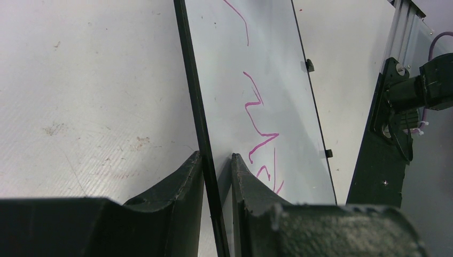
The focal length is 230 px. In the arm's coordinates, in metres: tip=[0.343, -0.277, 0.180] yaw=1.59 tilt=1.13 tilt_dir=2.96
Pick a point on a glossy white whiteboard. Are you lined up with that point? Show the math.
Glossy white whiteboard: pixel (258, 103)
Where the gripper would land if it went straight down: (217, 157)
Error right in the picture ≈ 0.046 m
Error up in the picture ≈ 0.050 m
Picture right, in the arm's axes = (cos(yaw), sin(yaw)) = (cos(1.59), sin(1.59)) = (-0.019, 1.000)
Picture up, in the arm's axes = (-sin(yaw), cos(yaw)) = (-1.000, -0.019)
Move = error right × picture right + error up × picture up = 0.046 × (-0.019, 1.000) + 0.050 × (-1.000, -0.019) = (-0.051, 0.045) m
Goal = tip + move = (0.343, -0.277) + (-0.051, 0.045) = (0.292, -0.232) m
Length of the move = √((-0.051)² + 0.045²) = 0.068 m
Lined up (within 0.02 m)? 0.068 ≥ 0.02, so no
